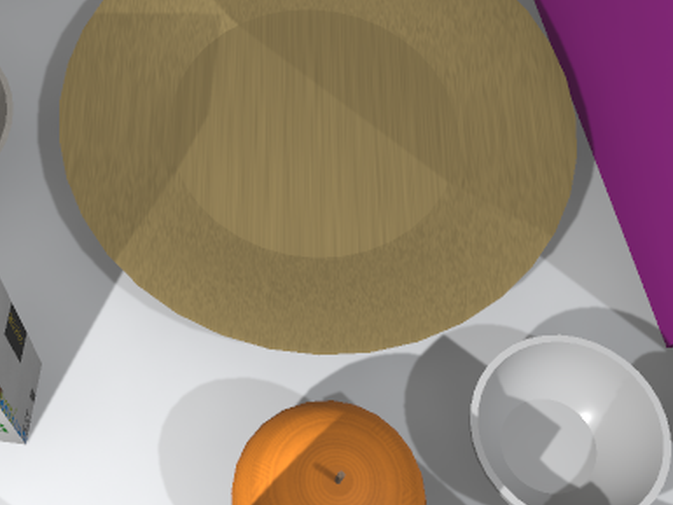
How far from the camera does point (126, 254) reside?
1.457 feet

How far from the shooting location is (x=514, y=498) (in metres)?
0.408

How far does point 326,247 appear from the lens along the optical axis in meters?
0.474

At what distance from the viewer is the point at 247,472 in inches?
14.89

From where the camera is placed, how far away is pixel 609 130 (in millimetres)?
496

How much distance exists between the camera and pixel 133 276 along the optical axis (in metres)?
0.439

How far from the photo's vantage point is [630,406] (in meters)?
0.443

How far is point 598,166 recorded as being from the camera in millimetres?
512

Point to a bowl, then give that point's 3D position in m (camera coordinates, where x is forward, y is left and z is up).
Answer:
[570, 434], at (0.452, -0.100, -0.078)
